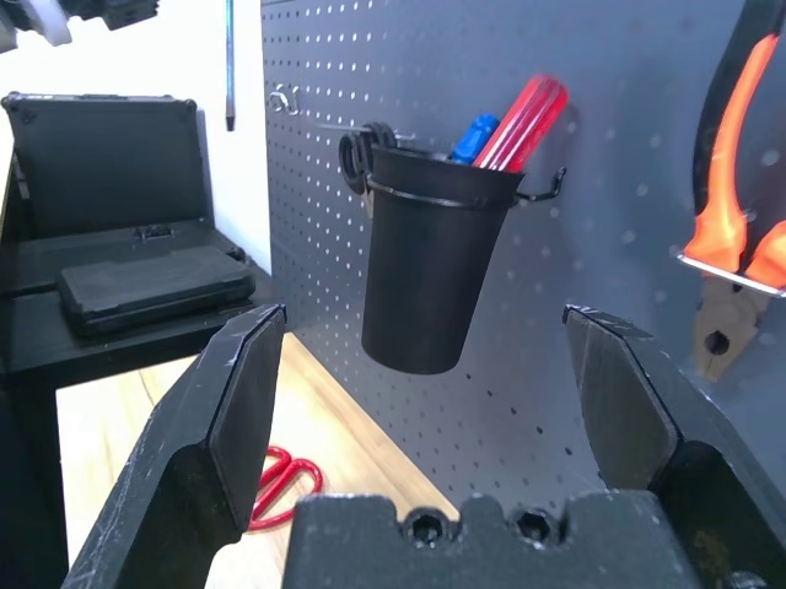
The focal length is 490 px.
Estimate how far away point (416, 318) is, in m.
0.255
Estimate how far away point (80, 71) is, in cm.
123.6
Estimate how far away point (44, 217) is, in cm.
122.0
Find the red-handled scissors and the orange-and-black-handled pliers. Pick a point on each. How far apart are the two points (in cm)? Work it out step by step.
Red-handled scissors: at (283, 473), depth ~ 45.0 cm
Orange-and-black-handled pliers: at (716, 248), depth ~ 18.5 cm
Offset across the image ~ 29.2 cm
Depth offset = 45.0 - 18.5 = 26.5 cm
Total distance = sqrt(offset across the image**2 + depth offset**2) = sqrt(29.2**2 + 26.5**2) = 39.4 cm
